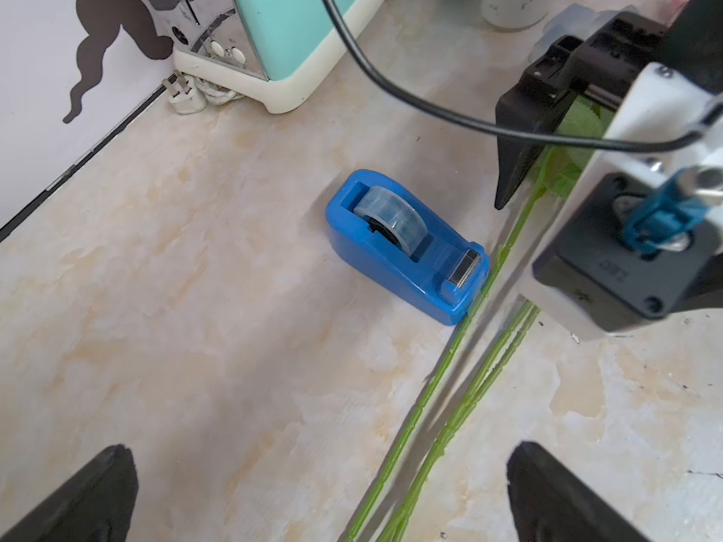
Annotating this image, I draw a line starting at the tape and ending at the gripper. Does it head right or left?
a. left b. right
a. left

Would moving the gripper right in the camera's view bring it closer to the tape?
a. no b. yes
b. yes

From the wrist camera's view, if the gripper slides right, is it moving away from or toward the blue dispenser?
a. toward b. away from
a. toward

